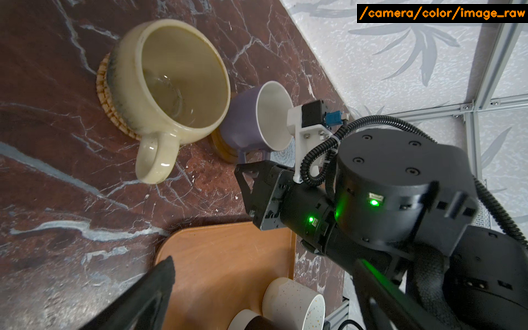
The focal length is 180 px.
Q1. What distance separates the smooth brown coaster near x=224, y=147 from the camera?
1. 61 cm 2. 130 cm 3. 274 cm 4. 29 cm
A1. 4

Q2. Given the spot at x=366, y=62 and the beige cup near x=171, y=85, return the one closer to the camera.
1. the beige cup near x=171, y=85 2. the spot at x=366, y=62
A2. 1

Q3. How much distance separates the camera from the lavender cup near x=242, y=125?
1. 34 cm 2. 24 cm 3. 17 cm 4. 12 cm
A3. 2

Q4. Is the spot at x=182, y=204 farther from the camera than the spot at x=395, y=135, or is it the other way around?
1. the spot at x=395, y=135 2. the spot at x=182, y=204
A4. 2

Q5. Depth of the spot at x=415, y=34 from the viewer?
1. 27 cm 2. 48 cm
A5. 2

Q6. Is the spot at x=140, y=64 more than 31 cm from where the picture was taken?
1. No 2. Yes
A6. 1

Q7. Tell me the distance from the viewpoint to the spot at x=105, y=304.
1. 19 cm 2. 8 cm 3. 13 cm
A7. 1

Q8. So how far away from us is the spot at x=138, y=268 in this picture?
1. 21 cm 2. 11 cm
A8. 1

